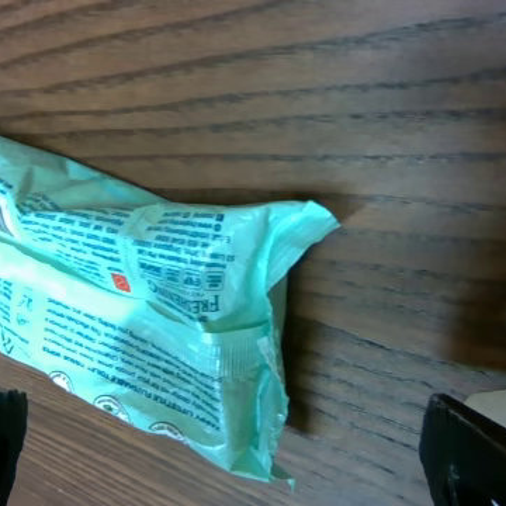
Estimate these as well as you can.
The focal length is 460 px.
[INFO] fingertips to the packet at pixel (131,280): 3.8 centimeters
